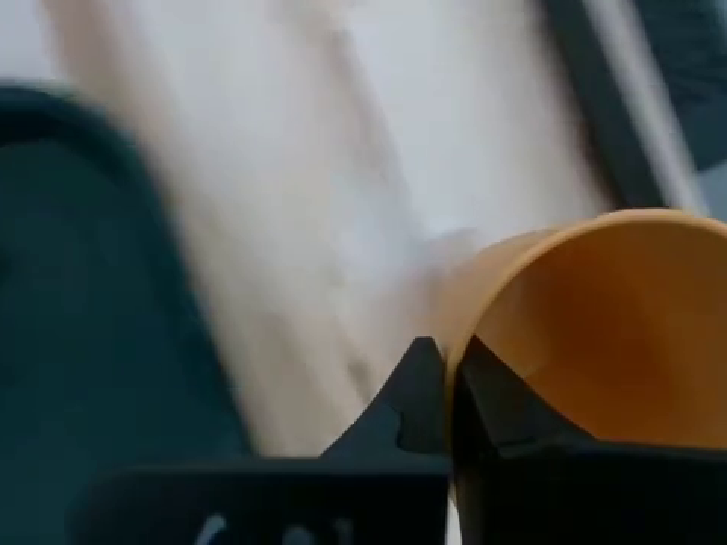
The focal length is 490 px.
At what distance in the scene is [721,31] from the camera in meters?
0.531

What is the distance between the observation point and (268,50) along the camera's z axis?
253mm

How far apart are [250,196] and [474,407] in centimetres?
19.9

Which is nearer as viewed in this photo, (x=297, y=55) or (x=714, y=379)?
(x=714, y=379)

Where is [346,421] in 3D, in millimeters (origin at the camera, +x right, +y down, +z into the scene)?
(-8, 74, 241)

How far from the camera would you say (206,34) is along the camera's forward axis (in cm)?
25.2

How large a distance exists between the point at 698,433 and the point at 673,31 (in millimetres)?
572

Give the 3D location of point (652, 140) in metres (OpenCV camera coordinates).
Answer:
(0.146, -0.067, 0.242)

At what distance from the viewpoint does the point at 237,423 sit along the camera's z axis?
23.8 centimetres

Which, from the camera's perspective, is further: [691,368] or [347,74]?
[347,74]

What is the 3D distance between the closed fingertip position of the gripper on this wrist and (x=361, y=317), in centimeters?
13.8

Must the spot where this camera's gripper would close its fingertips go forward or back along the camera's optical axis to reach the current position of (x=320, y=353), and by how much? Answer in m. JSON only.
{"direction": "forward", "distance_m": 0.135}

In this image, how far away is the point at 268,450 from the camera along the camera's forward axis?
238 millimetres

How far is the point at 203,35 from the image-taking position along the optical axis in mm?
252

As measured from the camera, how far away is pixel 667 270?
11.8 cm

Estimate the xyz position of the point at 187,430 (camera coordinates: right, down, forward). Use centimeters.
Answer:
(-8.4, 7.6, 23.6)

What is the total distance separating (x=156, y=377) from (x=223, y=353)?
33 mm

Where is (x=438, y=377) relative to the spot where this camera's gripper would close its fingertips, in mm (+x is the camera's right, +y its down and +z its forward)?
(-2, -2, -25)

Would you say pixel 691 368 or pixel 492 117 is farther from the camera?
pixel 492 117

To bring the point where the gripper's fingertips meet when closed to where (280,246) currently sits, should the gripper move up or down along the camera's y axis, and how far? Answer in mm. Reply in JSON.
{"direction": "up", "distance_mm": 33}

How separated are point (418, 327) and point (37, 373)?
18.2 centimetres

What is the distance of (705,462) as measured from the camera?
0.035 metres

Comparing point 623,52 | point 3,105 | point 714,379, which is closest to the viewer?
point 714,379

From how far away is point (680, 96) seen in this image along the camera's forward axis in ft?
1.710

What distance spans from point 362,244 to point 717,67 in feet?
1.722

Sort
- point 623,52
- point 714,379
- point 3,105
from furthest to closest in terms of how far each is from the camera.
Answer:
point 623,52 → point 3,105 → point 714,379

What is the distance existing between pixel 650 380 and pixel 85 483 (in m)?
0.242
